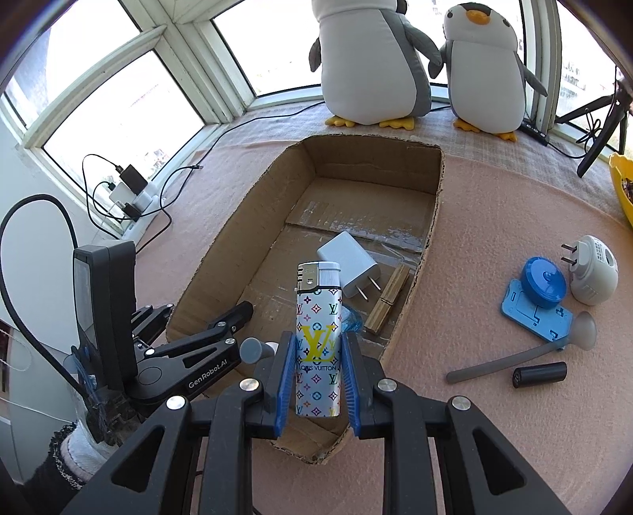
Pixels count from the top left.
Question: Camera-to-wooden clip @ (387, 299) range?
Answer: It's roughly 18.2 cm from the lens.

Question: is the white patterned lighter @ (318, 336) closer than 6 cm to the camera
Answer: no

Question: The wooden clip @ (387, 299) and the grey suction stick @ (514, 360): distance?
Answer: Approximately 11.9 cm.

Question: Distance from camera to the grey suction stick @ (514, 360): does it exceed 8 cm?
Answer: yes

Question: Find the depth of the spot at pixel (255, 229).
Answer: 24.2 cm from the camera.

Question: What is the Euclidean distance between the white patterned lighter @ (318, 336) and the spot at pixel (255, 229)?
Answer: 16.3 cm

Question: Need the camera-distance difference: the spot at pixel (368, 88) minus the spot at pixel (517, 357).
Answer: The spot at pixel (368, 88) sits 13.8 cm further back.

